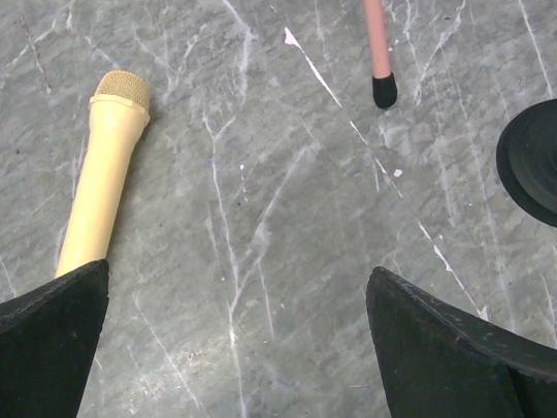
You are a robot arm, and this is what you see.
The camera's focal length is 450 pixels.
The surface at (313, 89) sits sixteen inches from the camera.
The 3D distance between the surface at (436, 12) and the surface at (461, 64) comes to two inches.
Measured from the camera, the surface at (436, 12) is seventeen inches away.
